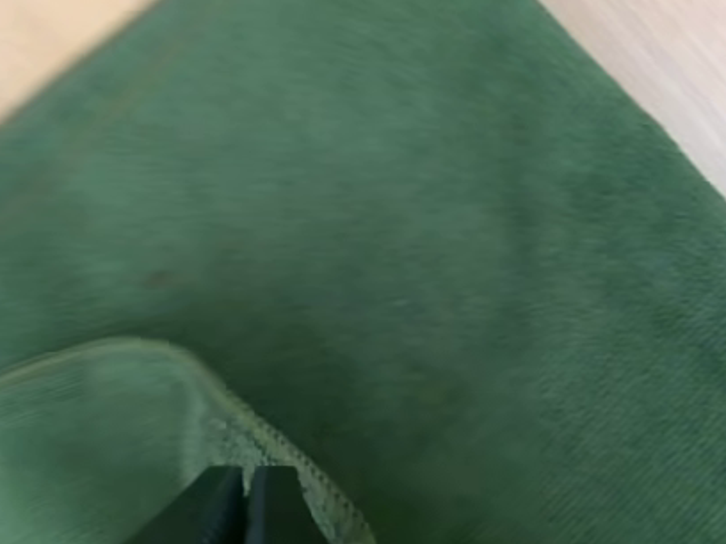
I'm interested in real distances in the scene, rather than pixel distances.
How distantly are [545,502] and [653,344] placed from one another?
0.055m

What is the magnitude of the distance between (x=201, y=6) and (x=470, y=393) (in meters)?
0.142

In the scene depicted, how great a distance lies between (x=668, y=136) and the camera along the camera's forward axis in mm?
206

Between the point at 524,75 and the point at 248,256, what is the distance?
9.7 centimetres

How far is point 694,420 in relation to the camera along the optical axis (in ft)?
0.651

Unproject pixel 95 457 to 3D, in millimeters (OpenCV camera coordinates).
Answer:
(-82, 57, 204)

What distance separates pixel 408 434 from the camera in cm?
20.2

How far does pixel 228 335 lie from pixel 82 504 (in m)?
0.068

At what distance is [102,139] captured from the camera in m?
0.212

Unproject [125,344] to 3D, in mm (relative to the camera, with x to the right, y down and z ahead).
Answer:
(-72, 22, 205)

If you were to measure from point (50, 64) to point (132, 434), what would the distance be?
11.9 cm

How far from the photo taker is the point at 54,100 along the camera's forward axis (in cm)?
21.4

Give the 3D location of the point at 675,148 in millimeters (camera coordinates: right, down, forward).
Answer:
(89, -35, 206)

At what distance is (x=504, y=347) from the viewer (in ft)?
0.663

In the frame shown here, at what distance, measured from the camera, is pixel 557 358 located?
0.202 m

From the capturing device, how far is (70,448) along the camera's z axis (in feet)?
0.670

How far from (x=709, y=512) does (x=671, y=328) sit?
5.3 centimetres

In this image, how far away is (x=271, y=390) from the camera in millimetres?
204
